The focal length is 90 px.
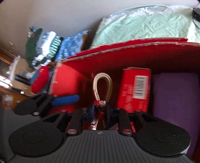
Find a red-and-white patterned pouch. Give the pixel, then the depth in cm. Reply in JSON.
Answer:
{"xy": [102, 103], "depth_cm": 13.6}

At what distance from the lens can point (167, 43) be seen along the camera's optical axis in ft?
0.277

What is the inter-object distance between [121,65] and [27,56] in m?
0.565

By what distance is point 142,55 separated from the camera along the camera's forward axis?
0.400 ft

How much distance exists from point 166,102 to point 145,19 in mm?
320

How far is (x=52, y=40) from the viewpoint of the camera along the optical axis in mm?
509

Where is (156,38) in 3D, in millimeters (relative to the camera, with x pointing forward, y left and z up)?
(95, -73, 56)

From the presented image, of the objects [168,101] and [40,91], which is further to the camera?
[40,91]

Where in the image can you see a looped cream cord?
[102,85]

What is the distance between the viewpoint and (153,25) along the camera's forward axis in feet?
0.801

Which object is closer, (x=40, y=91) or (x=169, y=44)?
(x=169, y=44)

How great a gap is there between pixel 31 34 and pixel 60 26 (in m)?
0.337

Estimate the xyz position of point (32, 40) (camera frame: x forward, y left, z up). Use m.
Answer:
(0.395, 0.401, 0.238)

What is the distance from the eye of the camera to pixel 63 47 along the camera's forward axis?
0.529m

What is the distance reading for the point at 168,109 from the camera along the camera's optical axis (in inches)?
4.25

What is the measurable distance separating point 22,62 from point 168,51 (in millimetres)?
1263

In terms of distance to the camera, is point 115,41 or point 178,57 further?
point 115,41

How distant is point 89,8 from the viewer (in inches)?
14.96

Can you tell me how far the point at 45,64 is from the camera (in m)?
0.504

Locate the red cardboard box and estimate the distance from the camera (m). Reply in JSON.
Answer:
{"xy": [124, 56], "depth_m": 0.134}
